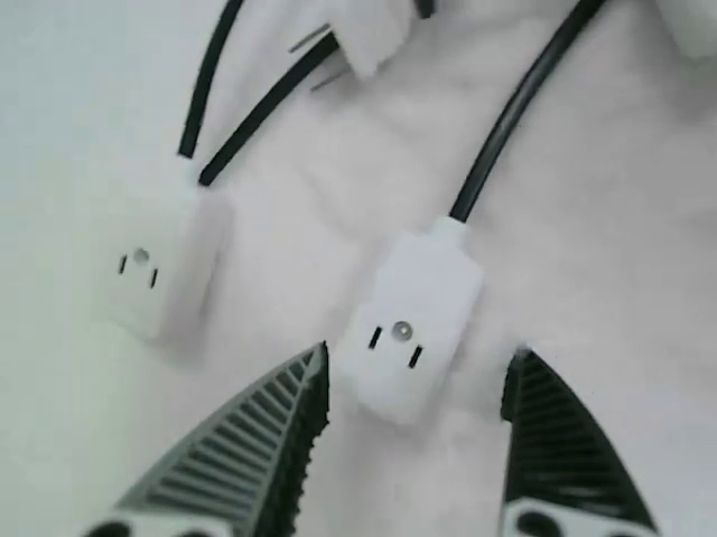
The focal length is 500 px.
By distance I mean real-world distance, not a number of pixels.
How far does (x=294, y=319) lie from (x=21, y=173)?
0.408ft

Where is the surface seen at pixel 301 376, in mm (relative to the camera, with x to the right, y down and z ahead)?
(-13, 25, 115)

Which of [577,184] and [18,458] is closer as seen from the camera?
[577,184]

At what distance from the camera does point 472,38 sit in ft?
0.432

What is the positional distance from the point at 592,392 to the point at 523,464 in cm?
5.3

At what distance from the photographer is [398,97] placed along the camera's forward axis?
0.460 feet

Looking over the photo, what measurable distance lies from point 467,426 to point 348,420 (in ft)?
0.121

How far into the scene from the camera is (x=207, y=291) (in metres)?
0.170

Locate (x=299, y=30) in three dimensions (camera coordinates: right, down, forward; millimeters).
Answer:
(-17, -69, 148)

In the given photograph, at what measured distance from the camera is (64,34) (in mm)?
179

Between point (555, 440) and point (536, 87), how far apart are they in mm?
83

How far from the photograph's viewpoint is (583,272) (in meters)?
0.130

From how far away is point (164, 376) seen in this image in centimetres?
18.2

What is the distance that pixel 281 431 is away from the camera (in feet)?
0.319

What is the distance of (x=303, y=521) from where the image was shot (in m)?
0.170

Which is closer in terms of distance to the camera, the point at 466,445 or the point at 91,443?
the point at 466,445

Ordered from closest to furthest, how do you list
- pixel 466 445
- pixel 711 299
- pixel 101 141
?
pixel 711 299 < pixel 466 445 < pixel 101 141

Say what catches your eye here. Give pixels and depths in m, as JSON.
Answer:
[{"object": "loose two-prong plug", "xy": [353, 50], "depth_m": 0.127}, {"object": "white outlet socket", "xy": [410, 331], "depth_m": 0.133}]
